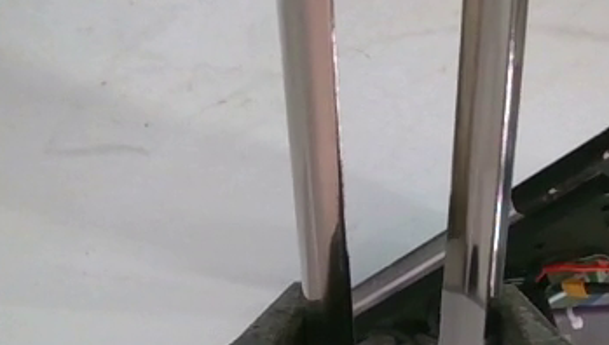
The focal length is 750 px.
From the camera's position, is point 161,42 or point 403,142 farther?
point 403,142

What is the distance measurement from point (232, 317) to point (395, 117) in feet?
0.585

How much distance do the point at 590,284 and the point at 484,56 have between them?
346mm

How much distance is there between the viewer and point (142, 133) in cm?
26.3

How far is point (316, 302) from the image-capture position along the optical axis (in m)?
0.114

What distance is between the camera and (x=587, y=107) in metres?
0.286

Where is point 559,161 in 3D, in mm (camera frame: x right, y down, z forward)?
(113, -5, 320)

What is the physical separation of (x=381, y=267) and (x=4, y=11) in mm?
224

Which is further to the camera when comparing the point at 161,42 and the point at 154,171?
the point at 154,171

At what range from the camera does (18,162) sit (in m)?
0.268

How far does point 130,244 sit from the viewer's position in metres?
0.326

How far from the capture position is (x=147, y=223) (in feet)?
1.027

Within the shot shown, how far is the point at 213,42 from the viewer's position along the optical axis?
231 millimetres

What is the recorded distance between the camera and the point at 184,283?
36.3 cm

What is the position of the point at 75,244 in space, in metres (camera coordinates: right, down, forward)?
(-0.091, 0.030, 0.319)

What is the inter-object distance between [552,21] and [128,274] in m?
0.214

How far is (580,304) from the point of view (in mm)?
460

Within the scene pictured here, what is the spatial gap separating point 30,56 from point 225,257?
0.145 metres

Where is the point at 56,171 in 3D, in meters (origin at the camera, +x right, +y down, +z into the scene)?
(-0.084, 0.000, 0.275)

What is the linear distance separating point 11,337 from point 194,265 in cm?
10.5
